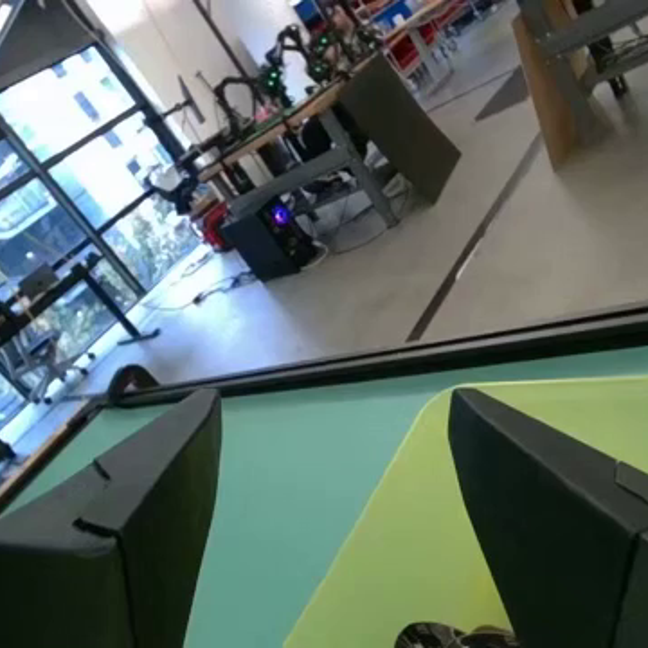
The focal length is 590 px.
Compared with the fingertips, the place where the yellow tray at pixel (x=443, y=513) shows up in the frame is lower.
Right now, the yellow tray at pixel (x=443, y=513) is 18.6 cm from the gripper tips.
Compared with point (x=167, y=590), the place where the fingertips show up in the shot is higher.
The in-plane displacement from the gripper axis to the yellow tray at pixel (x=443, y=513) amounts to 5.9 cm to the right and 12.2 cm down.
